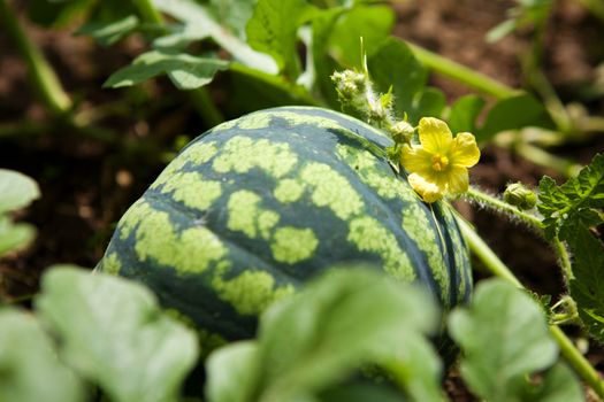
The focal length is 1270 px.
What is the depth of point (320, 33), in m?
0.631
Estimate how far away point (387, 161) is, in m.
0.531
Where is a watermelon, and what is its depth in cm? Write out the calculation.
Pixel: (281, 221)
Endpoints: (112, 238), (446, 207)
Size in the image = √((446 - 112)² + (238 - 207)²) = 335 px
True size ≈ 13.2 cm
Depth = focal length × true size / size in the image = 1270 × 13.2 / 335 = 50.0 cm
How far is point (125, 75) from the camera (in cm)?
58.6
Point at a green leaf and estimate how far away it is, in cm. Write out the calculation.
Pixel: (169, 66)
Endpoints: (105, 82), (227, 67)
Size in the image = √((227 - 105)² + (82 - 67)²) = 123 px
True size ≈ 5.7 cm
Depth = focal length × true size / size in the image = 1270 × 5.7 / 123 = 58.9 cm
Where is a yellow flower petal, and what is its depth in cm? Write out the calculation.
Pixel: (435, 136)
Endpoints: (422, 117), (446, 153)
Size in the image = √((446 - 422)² + (153 - 117)²) = 43 px
True size ≈ 1.8 cm
Depth = focal length × true size / size in the image = 1270 × 1.8 / 43 = 53.2 cm
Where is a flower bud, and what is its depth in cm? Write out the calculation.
Pixel: (349, 84)
Endpoints: (331, 76), (364, 90)
Size in the image = √((364 - 331)² + (90 - 76)²) = 36 px
True size ≈ 1.5 cm
Depth = focal length × true size / size in the image = 1270 × 1.5 / 36 = 52.9 cm
